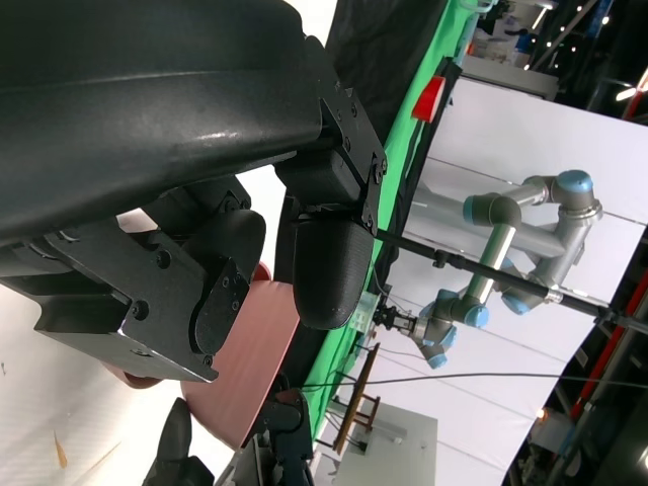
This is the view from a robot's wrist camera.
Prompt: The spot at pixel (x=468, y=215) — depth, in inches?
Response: The depth is 62 inches.

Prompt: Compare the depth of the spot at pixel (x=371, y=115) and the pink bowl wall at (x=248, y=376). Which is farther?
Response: The spot at pixel (x=371, y=115), I'd say.

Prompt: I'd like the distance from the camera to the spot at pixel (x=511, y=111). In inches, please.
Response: It's 78 inches away.

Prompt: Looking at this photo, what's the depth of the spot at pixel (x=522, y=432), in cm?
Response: 225 centimetres from the camera.

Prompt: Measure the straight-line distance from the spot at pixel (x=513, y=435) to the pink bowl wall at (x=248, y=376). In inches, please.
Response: Roughly 100 inches.

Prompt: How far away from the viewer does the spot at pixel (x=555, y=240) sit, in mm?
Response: It's 1769 millimetres away.

